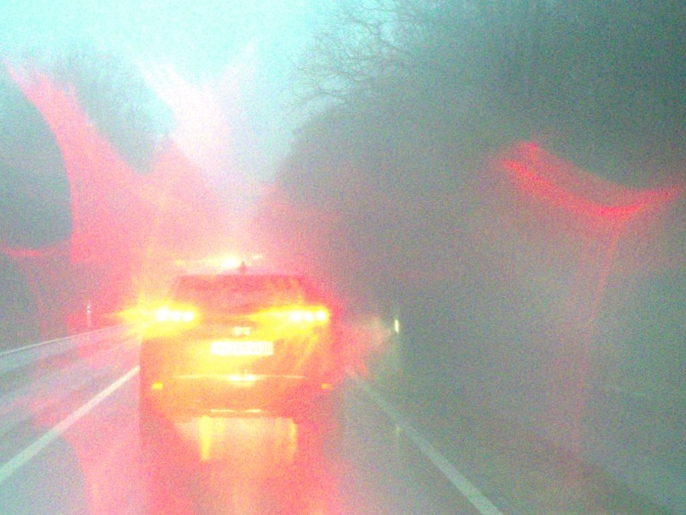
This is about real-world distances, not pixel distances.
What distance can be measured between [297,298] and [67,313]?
1.86m

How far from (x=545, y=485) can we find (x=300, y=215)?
304 cm

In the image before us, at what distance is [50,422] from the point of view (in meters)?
20.0

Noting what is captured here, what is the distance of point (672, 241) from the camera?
5054 centimetres

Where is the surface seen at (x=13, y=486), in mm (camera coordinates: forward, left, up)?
(16960, 2273, -1570)

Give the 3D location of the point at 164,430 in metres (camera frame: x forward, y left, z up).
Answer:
(19.88, 1.44, -1.38)

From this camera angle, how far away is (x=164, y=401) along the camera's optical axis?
19.8 meters

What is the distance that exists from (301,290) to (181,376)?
1193 mm

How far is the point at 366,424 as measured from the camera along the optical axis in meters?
19.9

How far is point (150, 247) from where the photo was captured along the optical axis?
19.8 m

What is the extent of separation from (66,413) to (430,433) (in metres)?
2.94

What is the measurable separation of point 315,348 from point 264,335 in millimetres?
430

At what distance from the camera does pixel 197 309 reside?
19.9m

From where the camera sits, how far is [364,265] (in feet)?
65.5

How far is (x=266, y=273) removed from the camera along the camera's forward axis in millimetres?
19944

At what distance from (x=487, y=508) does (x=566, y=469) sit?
3.85 metres

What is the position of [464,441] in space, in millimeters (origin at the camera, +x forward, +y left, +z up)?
(19750, -972, -1460)

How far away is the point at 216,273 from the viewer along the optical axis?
1997 centimetres
